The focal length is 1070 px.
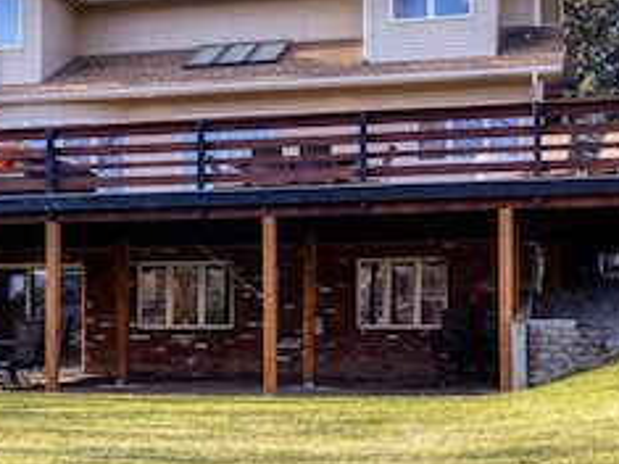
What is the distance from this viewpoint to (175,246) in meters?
17.2

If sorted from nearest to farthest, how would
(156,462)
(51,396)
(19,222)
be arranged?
(156,462)
(51,396)
(19,222)

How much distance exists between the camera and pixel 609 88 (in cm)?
3263

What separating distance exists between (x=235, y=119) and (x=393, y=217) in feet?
8.63

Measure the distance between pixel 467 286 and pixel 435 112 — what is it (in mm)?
4081

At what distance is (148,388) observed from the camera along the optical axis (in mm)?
14060

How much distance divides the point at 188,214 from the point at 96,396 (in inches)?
105

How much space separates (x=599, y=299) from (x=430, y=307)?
255 cm

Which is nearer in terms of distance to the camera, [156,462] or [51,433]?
[156,462]

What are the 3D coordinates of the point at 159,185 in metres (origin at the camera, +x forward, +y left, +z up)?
(14.22, 2.02, 0.61)

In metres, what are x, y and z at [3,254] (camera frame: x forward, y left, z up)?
(18.11, 5.29, -0.39)

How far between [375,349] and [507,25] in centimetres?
607

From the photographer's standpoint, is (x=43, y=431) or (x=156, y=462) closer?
(x=156, y=462)

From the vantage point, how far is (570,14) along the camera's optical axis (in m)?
32.4

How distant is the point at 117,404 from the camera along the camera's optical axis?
11239mm

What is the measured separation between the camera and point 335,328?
16.7m

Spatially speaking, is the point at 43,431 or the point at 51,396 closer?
the point at 43,431

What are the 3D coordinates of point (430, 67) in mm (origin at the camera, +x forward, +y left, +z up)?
(16970, -1838, 2521)

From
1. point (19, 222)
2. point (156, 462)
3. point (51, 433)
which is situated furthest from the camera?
point (19, 222)

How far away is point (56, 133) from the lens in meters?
13.8

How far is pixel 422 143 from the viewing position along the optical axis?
45.4 feet

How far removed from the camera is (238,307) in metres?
17.2

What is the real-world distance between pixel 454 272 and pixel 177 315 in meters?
4.52
